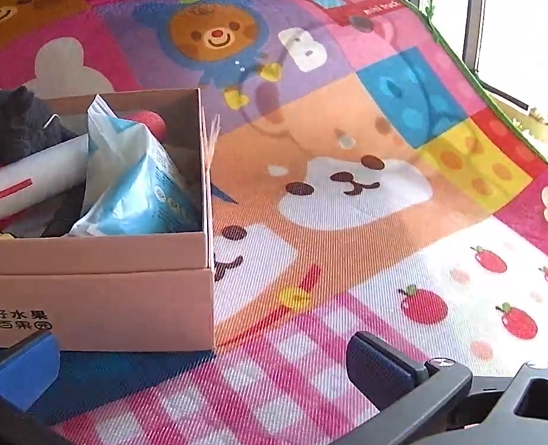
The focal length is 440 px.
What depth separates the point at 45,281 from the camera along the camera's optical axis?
16.4 centimetres

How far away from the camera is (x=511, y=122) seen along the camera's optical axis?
452mm

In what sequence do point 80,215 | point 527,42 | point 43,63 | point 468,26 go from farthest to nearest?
1. point 468,26
2. point 527,42
3. point 43,63
4. point 80,215

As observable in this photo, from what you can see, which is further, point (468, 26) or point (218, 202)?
point (468, 26)

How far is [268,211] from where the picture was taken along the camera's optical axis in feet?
1.045

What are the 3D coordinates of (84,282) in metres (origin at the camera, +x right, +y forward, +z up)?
(-0.078, 0.169, -0.025)

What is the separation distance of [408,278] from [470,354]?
6.6 centimetres

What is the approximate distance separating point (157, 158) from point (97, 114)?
5.3 cm

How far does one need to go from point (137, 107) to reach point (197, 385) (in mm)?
219

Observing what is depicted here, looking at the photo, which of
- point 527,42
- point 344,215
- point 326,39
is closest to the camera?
point 344,215

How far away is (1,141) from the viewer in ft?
0.749

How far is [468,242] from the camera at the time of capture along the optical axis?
310 mm

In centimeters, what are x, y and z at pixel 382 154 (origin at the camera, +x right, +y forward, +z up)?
(10.4, 40.8, 6.4)

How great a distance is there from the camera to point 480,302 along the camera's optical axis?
252 mm

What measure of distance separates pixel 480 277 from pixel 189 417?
0.208 m

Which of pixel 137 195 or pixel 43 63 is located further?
pixel 43 63

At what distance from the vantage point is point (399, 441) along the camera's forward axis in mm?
64

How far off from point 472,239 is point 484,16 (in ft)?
8.524

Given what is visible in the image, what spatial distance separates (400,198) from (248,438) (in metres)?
0.241

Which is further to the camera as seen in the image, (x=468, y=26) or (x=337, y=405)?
(x=468, y=26)

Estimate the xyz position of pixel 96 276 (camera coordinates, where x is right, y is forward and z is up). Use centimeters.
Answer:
(-7.2, 16.9, -2.2)

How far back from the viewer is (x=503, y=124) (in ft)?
1.472

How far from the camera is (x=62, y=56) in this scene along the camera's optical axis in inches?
14.49
